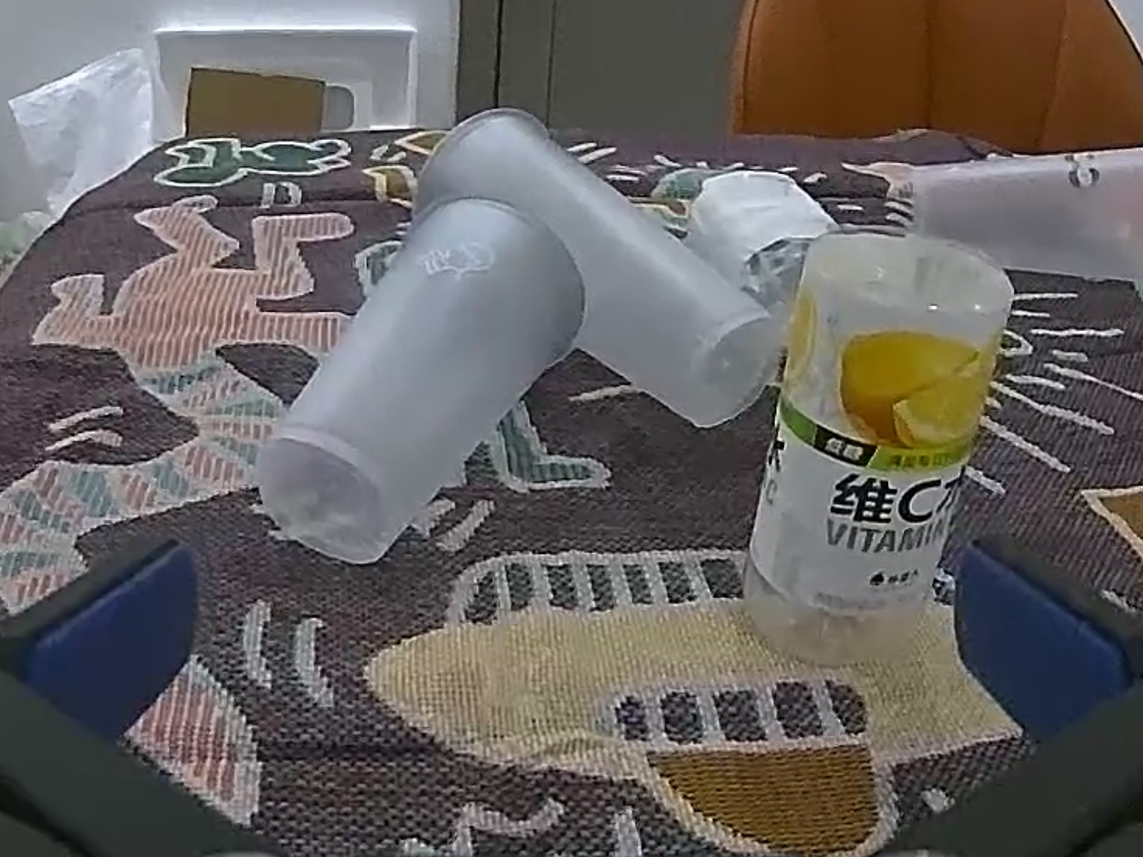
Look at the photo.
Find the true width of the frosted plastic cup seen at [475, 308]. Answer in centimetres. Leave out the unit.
6.5
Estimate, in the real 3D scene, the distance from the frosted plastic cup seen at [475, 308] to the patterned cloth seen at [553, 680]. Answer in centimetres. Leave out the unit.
14.9
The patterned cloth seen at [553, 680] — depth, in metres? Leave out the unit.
0.333
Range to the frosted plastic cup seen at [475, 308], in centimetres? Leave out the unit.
42.9
